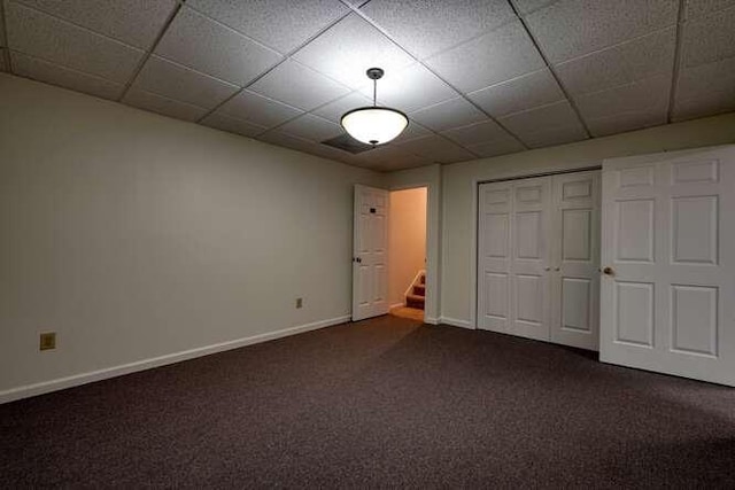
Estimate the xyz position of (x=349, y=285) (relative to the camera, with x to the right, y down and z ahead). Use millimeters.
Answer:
(-262, 591, 4848)

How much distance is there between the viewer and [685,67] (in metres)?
2.17

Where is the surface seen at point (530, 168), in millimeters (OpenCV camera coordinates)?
(1992, -943, 4039)

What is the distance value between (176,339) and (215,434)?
1524 millimetres

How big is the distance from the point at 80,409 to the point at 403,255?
4.73m

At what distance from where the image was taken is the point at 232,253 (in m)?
3.61

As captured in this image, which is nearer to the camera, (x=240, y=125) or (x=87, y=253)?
(x=87, y=253)

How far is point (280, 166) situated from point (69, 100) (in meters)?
1.94

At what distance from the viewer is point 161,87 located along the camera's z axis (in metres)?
2.55

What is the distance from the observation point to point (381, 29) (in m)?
1.82

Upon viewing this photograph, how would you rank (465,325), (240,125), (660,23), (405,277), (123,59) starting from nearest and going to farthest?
1. (660,23)
2. (123,59)
3. (240,125)
4. (465,325)
5. (405,277)

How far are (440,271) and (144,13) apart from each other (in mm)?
4093

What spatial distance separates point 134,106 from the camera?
2.89 m

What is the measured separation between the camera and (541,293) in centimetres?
404

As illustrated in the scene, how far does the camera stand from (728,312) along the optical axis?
2.75m

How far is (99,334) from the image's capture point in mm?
2758

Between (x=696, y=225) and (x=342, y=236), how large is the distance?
374 centimetres

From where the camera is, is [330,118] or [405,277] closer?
[330,118]

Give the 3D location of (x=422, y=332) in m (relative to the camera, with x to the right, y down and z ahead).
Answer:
(0.71, 1.14, 4.31)

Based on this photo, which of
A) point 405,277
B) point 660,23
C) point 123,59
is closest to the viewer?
point 660,23

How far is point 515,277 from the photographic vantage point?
4.25m

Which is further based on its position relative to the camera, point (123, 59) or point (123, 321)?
point (123, 321)

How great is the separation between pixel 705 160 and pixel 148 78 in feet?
15.0
